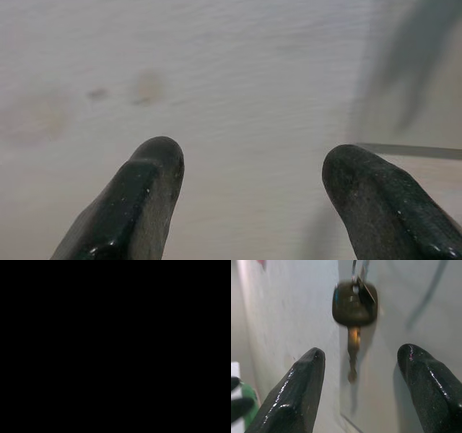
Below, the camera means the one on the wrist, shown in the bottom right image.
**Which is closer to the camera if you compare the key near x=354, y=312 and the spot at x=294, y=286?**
key near x=354, y=312

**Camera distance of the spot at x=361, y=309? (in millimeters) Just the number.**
111

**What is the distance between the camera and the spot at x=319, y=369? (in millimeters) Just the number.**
86

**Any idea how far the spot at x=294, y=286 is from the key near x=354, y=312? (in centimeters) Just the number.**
19.0

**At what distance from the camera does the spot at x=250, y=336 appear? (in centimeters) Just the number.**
88.2

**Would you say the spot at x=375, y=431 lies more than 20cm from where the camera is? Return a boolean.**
False

